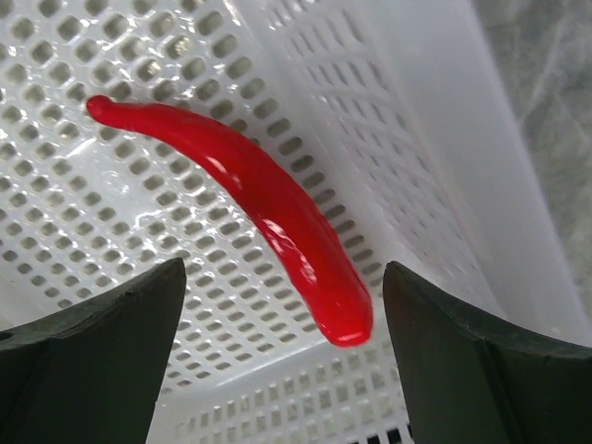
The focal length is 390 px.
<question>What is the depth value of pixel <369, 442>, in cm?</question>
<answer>18.3 centimetres</answer>
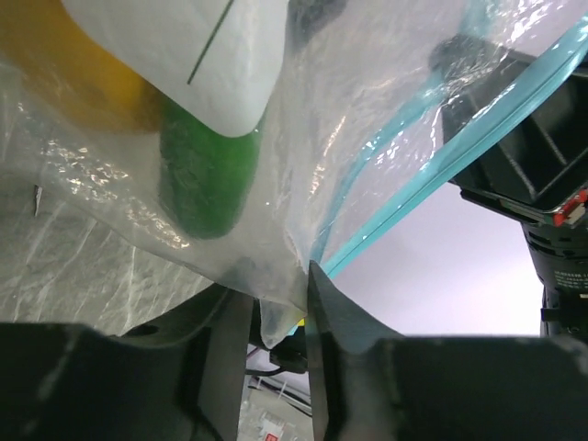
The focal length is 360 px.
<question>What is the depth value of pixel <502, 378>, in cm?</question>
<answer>3.1 centimetres</answer>
